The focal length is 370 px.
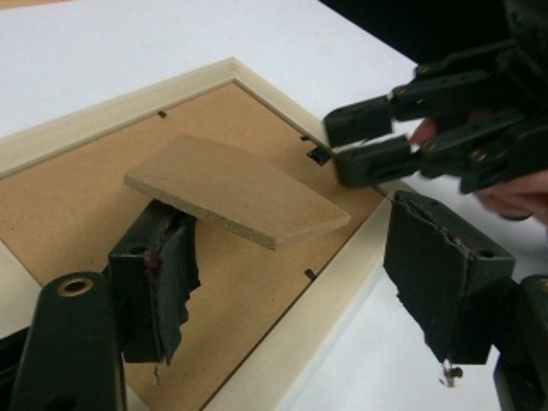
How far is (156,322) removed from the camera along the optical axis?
0.242 feet

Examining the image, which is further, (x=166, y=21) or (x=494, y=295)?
(x=166, y=21)

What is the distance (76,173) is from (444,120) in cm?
21.9

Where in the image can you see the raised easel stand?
(238, 187)

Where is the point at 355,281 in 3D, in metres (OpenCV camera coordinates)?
(0.046, 0.044, 0.214)

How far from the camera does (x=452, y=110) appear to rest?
0.22 metres

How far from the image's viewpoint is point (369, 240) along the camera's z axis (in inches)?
9.39

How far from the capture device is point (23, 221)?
177 mm

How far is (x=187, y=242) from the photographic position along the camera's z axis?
0.294 feet

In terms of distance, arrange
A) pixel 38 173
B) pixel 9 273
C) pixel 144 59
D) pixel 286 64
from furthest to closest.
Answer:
pixel 286 64 > pixel 144 59 > pixel 38 173 > pixel 9 273

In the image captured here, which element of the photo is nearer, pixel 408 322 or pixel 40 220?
pixel 40 220

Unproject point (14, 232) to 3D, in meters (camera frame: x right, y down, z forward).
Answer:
(-0.125, 0.013, 0.173)

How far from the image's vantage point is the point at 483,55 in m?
0.21

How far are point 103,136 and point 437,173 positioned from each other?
19.5cm

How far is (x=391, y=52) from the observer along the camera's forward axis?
0.49m

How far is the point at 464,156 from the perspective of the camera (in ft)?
0.61

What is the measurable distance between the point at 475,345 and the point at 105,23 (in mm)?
376

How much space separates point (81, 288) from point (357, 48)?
1.535ft
